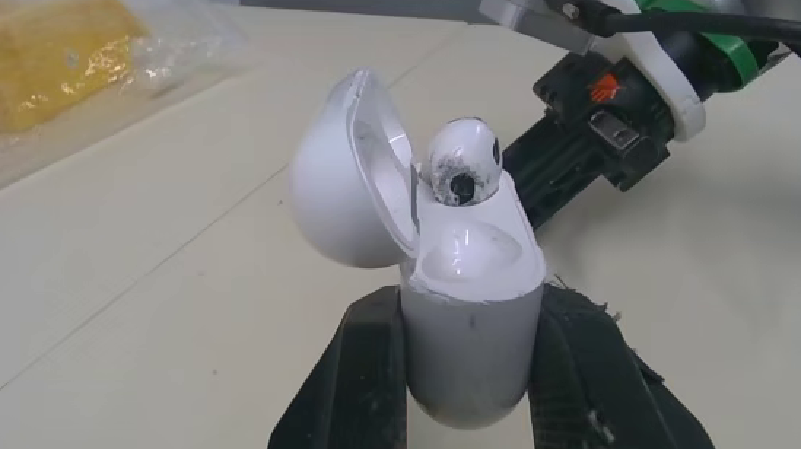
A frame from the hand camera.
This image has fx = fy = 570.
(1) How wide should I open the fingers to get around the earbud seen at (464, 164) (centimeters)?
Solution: 1.1
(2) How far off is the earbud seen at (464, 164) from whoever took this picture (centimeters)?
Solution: 8.5
